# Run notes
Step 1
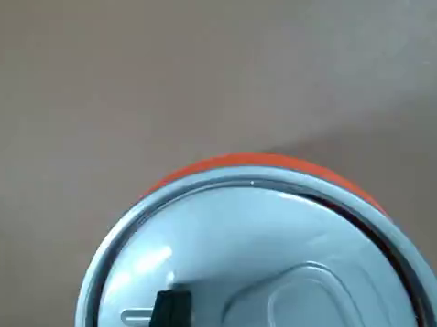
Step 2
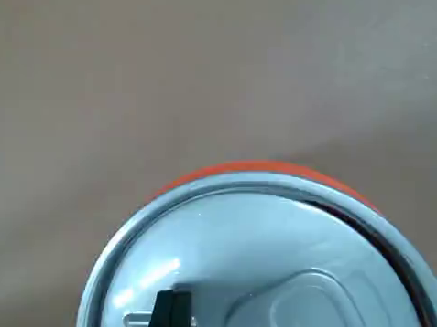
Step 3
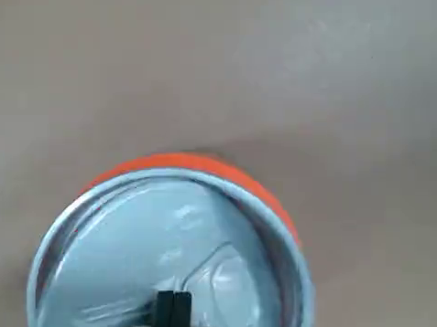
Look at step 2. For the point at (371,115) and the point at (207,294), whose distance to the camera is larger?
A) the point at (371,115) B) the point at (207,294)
A
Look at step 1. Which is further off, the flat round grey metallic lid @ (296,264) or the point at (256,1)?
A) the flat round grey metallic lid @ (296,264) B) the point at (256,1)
B
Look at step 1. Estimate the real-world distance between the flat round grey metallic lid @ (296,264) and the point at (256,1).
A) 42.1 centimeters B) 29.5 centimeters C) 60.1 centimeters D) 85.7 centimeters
B
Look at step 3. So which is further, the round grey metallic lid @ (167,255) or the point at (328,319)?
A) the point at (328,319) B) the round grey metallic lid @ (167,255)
A
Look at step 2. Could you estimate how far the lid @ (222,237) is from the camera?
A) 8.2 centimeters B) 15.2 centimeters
B
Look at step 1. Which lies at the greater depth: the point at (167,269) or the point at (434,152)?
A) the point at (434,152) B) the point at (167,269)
A
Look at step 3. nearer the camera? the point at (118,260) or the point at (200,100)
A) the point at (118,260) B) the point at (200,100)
A
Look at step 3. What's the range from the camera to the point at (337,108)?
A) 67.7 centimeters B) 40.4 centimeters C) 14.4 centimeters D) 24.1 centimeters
B
